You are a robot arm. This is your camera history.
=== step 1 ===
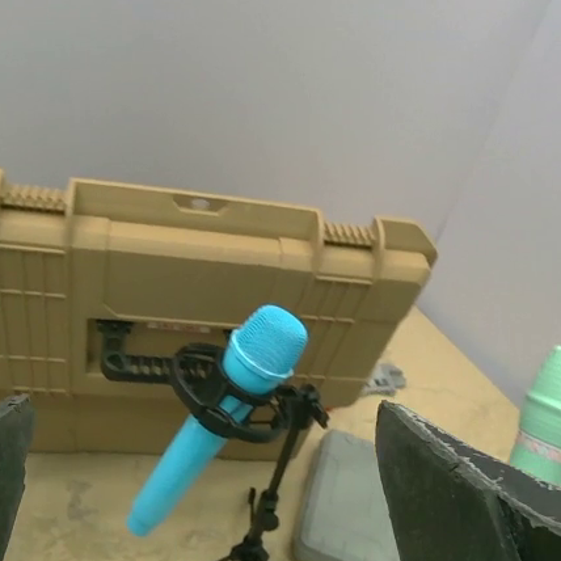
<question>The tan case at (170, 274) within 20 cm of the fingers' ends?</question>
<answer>no</answer>
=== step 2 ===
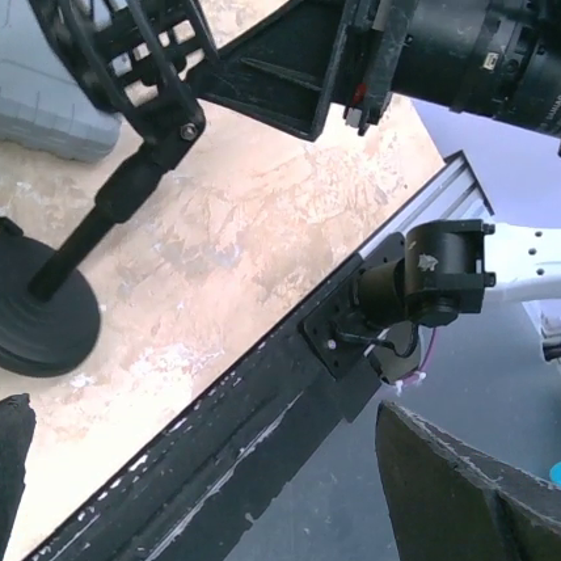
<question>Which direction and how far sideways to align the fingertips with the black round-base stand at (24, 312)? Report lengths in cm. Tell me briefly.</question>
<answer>About 13.7 cm to the left, I think.</answer>
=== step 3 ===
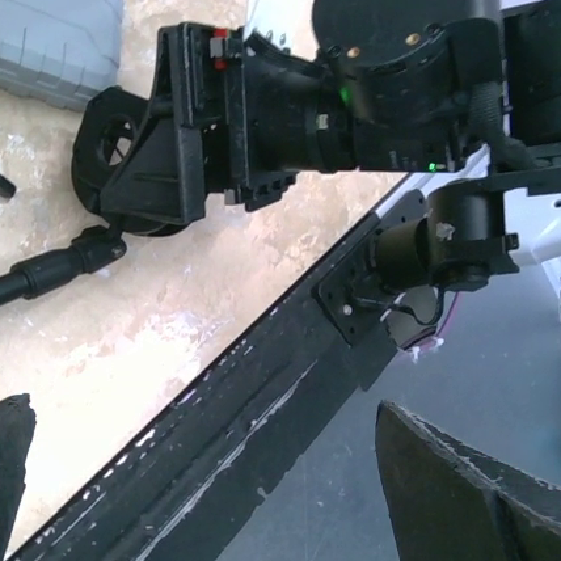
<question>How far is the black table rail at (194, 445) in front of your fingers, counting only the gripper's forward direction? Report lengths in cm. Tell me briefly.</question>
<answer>Still 13.6 cm.</answer>
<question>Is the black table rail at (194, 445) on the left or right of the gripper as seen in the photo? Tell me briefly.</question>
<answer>Should be left.</answer>
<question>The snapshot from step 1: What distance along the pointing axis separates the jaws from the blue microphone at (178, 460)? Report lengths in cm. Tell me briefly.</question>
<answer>About 12.6 cm along the axis.</answer>
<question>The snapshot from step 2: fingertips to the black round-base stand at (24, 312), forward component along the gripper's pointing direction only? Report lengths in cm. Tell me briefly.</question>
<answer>About 18.1 cm, forward only.</answer>
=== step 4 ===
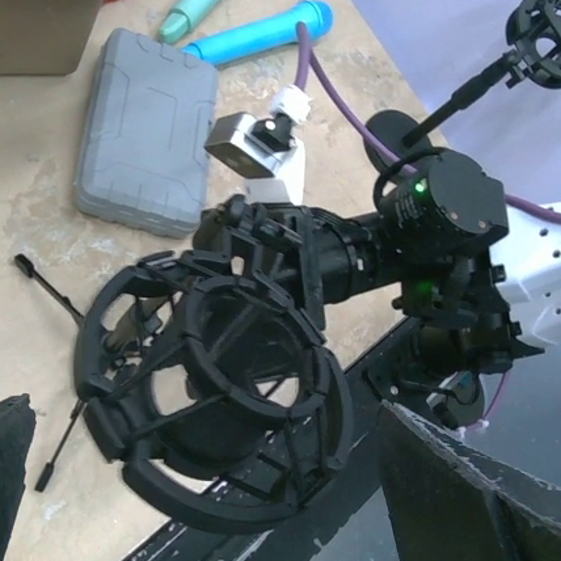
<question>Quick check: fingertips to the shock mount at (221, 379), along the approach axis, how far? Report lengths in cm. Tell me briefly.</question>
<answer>The shock mount at (221, 379) is 1.0 cm ahead.</answer>
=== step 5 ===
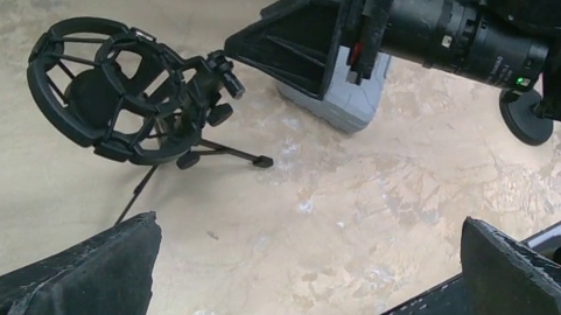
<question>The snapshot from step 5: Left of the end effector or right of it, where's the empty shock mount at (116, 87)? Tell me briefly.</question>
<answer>The empty shock mount at (116, 87)? left.</answer>
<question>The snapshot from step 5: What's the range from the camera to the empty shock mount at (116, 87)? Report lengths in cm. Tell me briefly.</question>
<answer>Approximately 26.0 cm.</answer>
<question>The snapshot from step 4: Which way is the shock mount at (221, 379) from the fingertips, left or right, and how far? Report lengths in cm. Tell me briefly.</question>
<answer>Maybe 0.4 cm to the right.</answer>
